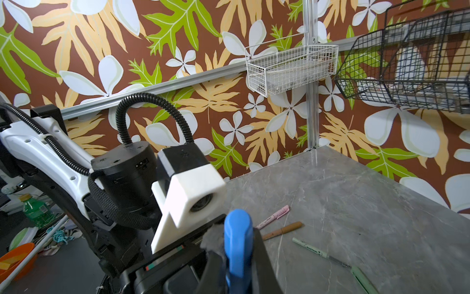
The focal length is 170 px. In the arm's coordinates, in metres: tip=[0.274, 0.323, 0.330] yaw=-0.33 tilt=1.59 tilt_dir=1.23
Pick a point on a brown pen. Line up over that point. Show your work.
Brown pen: at (294, 226)
Spot straight below the gripper: below the picture
Gap right in the picture ≈ 0.104 m
Gap up in the picture ≈ 0.253 m
Picture right, in the arm's axes = (cos(yaw), sin(yaw)) = (cos(-0.33), sin(-0.33)) = (0.946, -0.324)
Picture up, in the arm's axes = (-sin(yaw), cos(yaw)) = (0.324, 0.946)
Move = gap right × picture right + gap up × picture up = 0.104 × (0.946, -0.324) + 0.253 × (0.324, 0.946) = (0.180, 0.206) m
Target = tip + move = (0.274, 0.323) + (0.180, 0.206) = (0.454, 0.529) m
Distance to move = √(0.180² + 0.206²) = 0.274 m
Lined up to begin with (within 0.02 m)? 0.274 ≥ 0.02, so no
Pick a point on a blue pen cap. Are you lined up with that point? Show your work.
Blue pen cap: at (239, 224)
Spot straight below the gripper: below the picture
Gap right in the picture ≈ 0.008 m
Gap up in the picture ≈ -0.012 m (measured in the arm's xy plane; from this camera angle, the point appears above the landing spot)
Picture right, in the arm's axes = (cos(yaw), sin(yaw)) = (cos(-0.33), sin(-0.33)) = (0.946, -0.324)
Picture up, in the arm's axes = (-sin(yaw), cos(yaw)) = (0.324, 0.946)
Move = gap right × picture right + gap up × picture up = 0.008 × (0.946, -0.324) + (-0.012) × (0.324, 0.946) = (0.004, -0.014) m
Target = tip + move = (0.274, 0.323) + (0.004, -0.014) = (0.278, 0.309) m
Distance to move = √(0.004² + (-0.014)²) = 0.015 m
Lined up (within 0.02 m)? 0.015 < 0.02, so yes
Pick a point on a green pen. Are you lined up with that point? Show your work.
Green pen: at (356, 271)
Spot straight below the gripper: below the picture
Gap right in the picture ≈ 0.187 m
Gap up in the picture ≈ 0.133 m
Picture right, in the arm's axes = (cos(yaw), sin(yaw)) = (cos(-0.33), sin(-0.33)) = (0.946, -0.324)
Picture up, in the arm's axes = (-sin(yaw), cos(yaw)) = (0.324, 0.946)
Move = gap right × picture right + gap up × picture up = 0.187 × (0.946, -0.324) + 0.133 × (0.324, 0.946) = (0.220, 0.065) m
Target = tip + move = (0.274, 0.323) + (0.220, 0.065) = (0.494, 0.388) m
Distance to move = √(0.220² + 0.065²) = 0.229 m
Lined up (within 0.02 m)? 0.229 ≥ 0.02, so no
